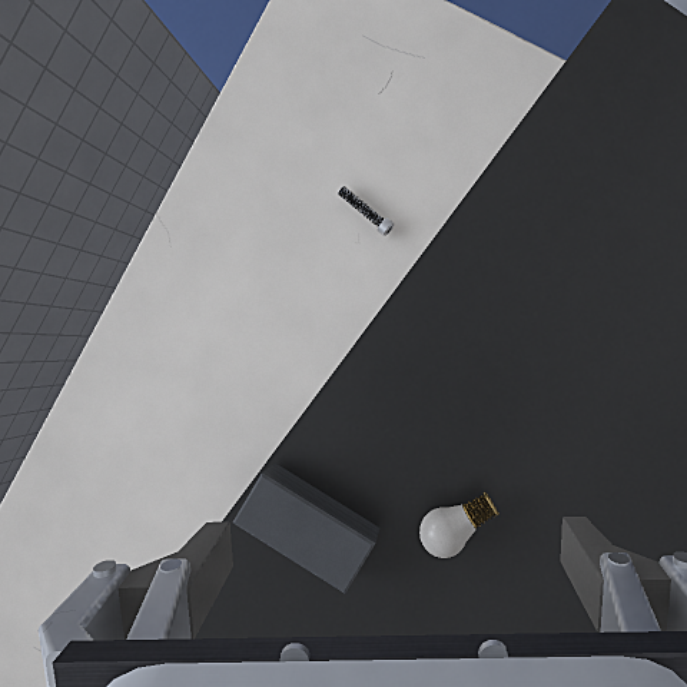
gripper lateral delta to the bulb at (454, 525) (mm; use signs: + is right):
+28
in-plane offset from the gripper's centerline to the bolt at (367, 211) (mm; count right and up as positive):
-17, +100
the block at (308, 527) left/right of gripper:
left
sideways alignment to the point at (367, 414) (mm; count right as positive):
-17
